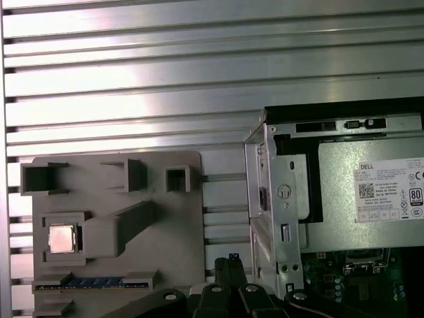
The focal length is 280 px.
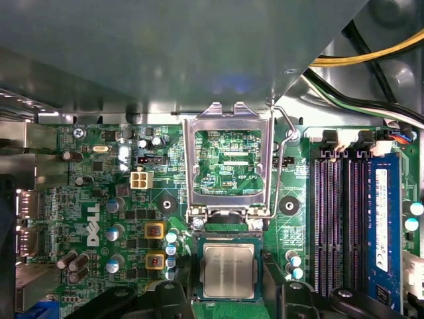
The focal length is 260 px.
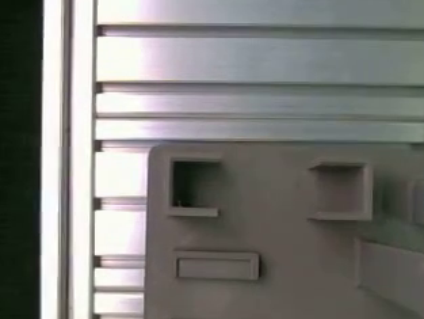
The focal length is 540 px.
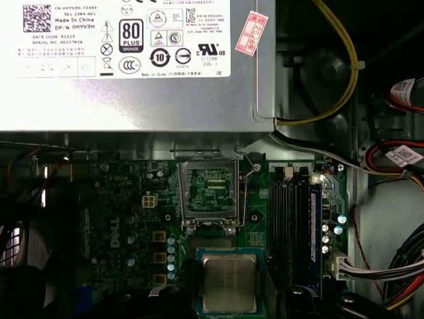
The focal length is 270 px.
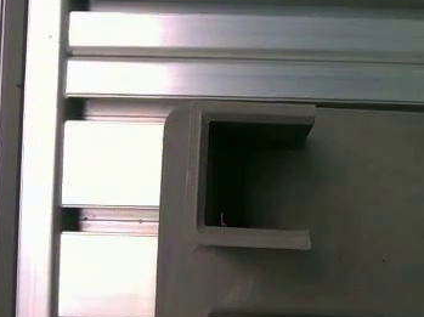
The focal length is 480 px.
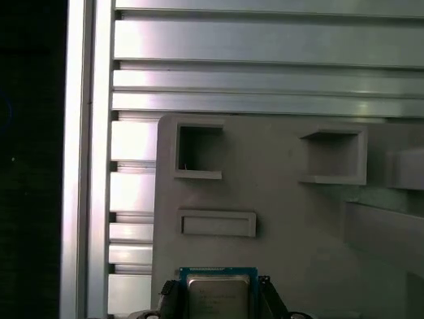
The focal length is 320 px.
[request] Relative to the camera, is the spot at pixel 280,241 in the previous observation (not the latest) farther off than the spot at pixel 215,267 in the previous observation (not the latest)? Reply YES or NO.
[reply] NO
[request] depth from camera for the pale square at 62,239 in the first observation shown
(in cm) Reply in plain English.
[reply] The camera is 33.7 centimetres from the pale square at 62,239 in the first observation shown.
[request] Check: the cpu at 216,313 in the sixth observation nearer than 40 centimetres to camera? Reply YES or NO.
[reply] YES
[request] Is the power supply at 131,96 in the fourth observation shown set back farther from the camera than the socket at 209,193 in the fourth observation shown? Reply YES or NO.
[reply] NO
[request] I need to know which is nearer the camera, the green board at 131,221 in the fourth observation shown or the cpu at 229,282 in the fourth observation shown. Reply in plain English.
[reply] The cpu is closer to the camera.
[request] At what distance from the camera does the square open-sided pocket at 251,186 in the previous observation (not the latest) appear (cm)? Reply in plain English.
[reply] It's 16.5 centimetres away.
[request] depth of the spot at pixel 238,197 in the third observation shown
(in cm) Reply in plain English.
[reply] The camera is 36.2 centimetres from the spot at pixel 238,197 in the third observation shown.
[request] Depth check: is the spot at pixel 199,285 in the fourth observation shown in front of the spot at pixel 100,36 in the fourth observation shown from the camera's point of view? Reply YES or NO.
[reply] NO
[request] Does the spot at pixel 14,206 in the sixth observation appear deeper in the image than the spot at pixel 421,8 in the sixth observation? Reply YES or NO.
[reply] YES
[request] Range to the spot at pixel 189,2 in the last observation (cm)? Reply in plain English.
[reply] I'd estimate 25.5 centimetres.
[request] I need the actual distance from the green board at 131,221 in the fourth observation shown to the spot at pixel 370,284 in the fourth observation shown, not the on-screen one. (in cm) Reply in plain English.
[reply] Around 21.2 centimetres.
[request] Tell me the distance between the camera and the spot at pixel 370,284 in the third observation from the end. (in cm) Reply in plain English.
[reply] It's about 22.9 centimetres away.
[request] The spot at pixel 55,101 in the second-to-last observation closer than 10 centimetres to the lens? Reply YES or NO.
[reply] NO
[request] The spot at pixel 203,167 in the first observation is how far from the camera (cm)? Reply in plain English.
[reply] Around 35.5 centimetres.
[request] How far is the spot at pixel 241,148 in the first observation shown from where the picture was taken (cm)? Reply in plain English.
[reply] Estimated at 35.5 centimetres.
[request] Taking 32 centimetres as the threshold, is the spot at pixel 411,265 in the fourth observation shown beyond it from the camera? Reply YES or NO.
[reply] NO
